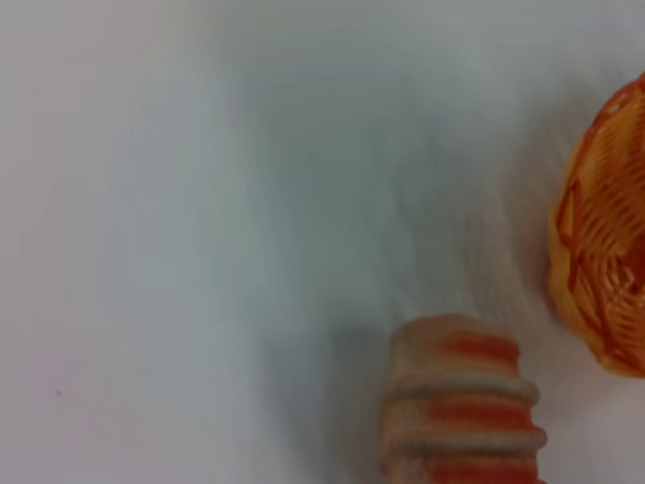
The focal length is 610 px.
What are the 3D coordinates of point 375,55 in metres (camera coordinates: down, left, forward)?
(-0.083, -0.026, 0.270)

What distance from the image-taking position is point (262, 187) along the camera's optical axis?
0.233 metres

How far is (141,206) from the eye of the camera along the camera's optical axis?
21.5cm

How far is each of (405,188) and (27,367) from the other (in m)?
0.154

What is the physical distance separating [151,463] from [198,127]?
11.9cm

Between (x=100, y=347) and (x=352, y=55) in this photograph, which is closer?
(x=100, y=347)

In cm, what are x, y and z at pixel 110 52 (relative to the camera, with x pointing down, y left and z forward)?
(-7.1, 7.6, 22.8)

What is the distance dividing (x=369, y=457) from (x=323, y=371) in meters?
0.033

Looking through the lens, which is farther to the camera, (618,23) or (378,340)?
(618,23)

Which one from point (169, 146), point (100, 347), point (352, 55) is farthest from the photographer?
point (352, 55)

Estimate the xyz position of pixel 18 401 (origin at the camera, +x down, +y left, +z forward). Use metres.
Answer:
(0.047, 0.089, 0.185)

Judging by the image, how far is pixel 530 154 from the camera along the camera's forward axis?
28.4 centimetres

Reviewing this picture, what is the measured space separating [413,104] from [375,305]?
0.094m

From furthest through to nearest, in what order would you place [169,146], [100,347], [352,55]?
[352,55]
[169,146]
[100,347]

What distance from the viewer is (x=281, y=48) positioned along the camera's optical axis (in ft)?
0.835

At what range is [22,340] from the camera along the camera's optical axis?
0.190m

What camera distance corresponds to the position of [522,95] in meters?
0.294

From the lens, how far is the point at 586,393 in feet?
0.833

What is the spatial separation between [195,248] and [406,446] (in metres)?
0.097

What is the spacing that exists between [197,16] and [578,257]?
17.1 cm

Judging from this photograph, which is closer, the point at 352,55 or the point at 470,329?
the point at 470,329

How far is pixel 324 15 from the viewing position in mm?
267

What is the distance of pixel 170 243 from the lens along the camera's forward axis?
0.214 metres
